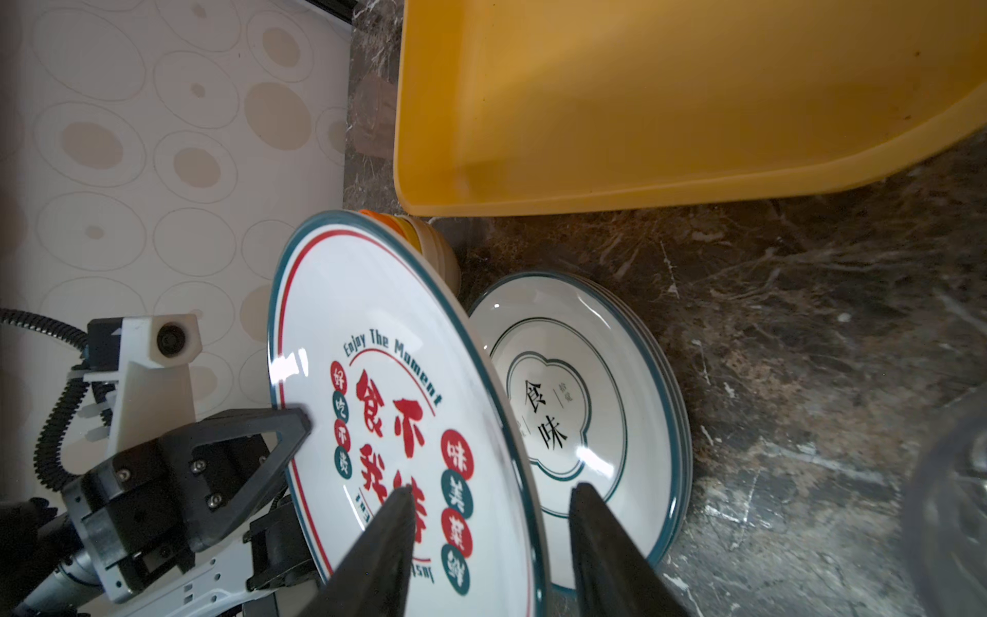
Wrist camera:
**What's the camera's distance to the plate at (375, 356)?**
around 153 mm

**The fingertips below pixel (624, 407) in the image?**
yes

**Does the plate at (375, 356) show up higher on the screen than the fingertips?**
yes

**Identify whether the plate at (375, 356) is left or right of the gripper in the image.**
left

